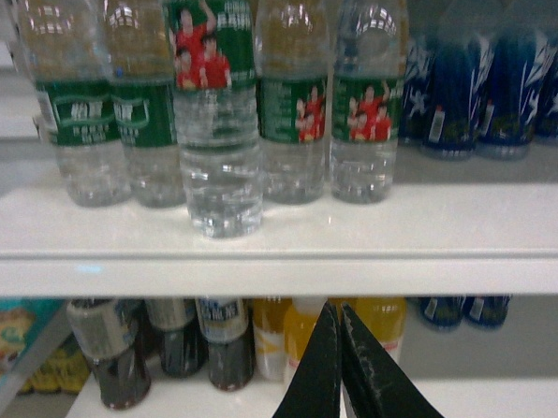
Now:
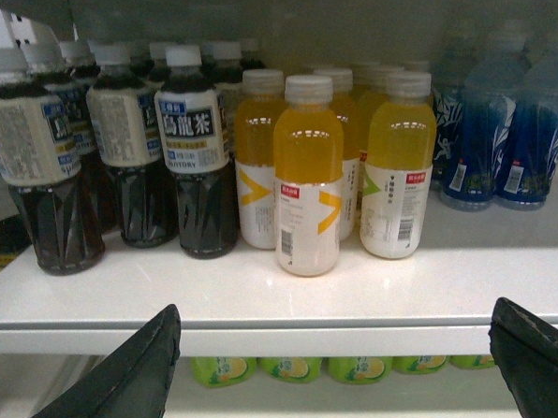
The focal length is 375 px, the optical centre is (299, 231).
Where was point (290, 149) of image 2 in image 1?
[296, 339]
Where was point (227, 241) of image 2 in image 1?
[246, 379]
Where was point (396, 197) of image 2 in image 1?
hidden
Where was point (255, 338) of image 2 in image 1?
out of view
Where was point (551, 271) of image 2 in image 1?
[496, 407]
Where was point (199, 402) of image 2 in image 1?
out of view
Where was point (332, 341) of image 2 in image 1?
out of view
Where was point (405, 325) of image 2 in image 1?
out of view
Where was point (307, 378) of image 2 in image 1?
out of view
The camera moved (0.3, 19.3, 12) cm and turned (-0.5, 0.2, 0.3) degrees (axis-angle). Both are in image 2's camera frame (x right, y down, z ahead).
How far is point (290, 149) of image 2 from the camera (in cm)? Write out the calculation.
Match in image 1: (296, 339)
Lens distortion: small
Corrected for the turn = (296, 339) rotated by (0.5, -0.2, -0.3) degrees = (295, 335)
Parallax in y = 335 − 149 = 186 px
Pixels from centre = 335 − 231 = 104 px
Depth = (focal length × move down − pixels from centre × move ahead) ÷ parallax = (375 × 19.3 − 104 × 12) ÷ 186 = (7237.5 − 1248) ÷ 186 = 5989.5 ÷ 186 = 32.2 cm
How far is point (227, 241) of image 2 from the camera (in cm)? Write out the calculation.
Match in image 1: (246, 379)
Lens distortion: small
Corrected for the turn = (246, 379) rotated by (0.5, -0.2, -0.3) degrees = (246, 376)
Parallax in y = 376 − 241 = 135 px
Pixels from centre = 376 − 231 = 145 px
Depth = (focal length × move down − pixels from centre × move ahead) ÷ parallax = (375 × 19.3 − 145 × 12) ÷ 135 = (7237.5 − 1740) ÷ 135 = 5497.5 ÷ 135 = 40.7 cm
